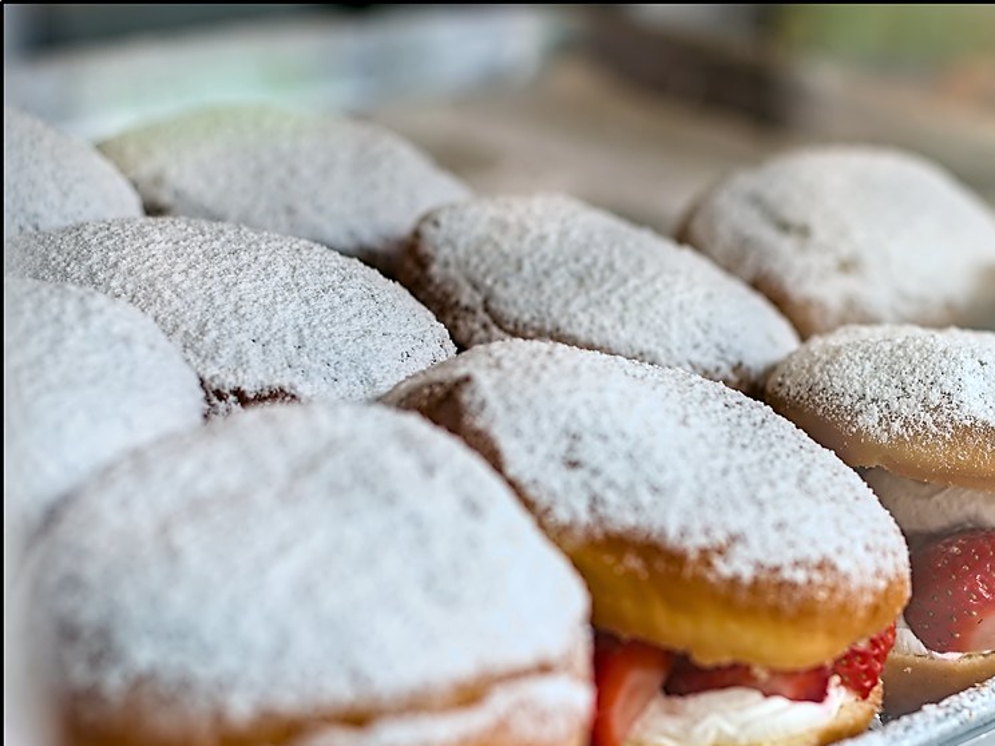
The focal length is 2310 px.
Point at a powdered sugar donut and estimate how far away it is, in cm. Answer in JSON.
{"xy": [688, 559], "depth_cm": 38.3}
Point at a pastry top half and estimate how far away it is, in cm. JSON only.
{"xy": [310, 630], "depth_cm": 34.4}
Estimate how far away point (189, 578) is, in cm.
34.7
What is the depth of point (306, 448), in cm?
37.1
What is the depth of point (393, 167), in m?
0.593
